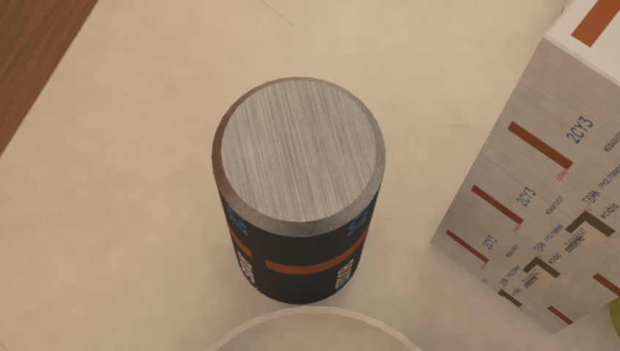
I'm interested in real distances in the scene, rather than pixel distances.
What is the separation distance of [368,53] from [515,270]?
159 mm

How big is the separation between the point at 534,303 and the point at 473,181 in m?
0.09

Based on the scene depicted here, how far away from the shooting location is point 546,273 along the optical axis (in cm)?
32.6

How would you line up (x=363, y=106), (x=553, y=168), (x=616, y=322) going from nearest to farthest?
(x=553, y=168), (x=363, y=106), (x=616, y=322)

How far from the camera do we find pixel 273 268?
0.32 metres

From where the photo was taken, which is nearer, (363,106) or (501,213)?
(363,106)

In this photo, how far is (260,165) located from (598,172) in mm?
117

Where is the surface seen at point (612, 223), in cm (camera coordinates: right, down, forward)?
(10.5, 1.7, 26.0)

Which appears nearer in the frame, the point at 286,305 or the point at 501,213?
the point at 501,213

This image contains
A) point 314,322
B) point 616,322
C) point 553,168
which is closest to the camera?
point 553,168

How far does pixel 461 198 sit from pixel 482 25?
0.523 ft

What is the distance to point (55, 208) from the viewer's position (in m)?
0.40

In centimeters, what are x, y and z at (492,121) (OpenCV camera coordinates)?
(10.3, -3.1, 42.1)

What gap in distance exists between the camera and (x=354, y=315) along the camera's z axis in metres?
0.34

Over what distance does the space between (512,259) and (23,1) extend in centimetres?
38.5

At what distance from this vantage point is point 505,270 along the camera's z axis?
354 millimetres

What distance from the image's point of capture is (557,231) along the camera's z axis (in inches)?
11.45

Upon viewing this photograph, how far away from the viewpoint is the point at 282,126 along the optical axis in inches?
11.12

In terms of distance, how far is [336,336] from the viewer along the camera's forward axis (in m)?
0.35

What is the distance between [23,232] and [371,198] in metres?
0.21

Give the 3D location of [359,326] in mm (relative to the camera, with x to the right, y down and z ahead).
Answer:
(23, 69, 340)

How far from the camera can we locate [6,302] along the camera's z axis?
0.38m

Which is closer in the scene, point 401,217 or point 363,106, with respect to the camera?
point 363,106
